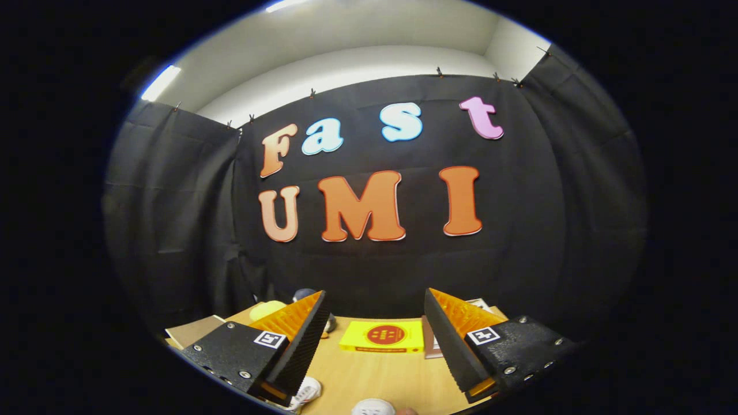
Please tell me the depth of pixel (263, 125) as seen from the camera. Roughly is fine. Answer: Pixel (263, 125) has a depth from the camera of 40 inches.
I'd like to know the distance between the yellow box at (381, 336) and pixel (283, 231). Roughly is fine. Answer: The Euclidean distance from the yellow box at (381, 336) to pixel (283, 231) measures 29 inches.
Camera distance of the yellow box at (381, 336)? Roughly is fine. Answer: Relative to the camera, the yellow box at (381, 336) sits at a depth of 18 inches.
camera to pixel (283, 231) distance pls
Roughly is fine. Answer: The distance from the camera to pixel (283, 231) is 35 inches.
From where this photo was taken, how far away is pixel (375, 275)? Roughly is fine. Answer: The distance between the lens and pixel (375, 275) is 30 inches.
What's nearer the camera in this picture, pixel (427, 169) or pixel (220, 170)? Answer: In this photo, of pixel (427, 169) and pixel (220, 170), the one closer to the camera is pixel (427, 169).
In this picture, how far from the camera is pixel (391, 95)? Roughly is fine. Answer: The estimated depth of pixel (391, 95) from the camera is 31 inches.
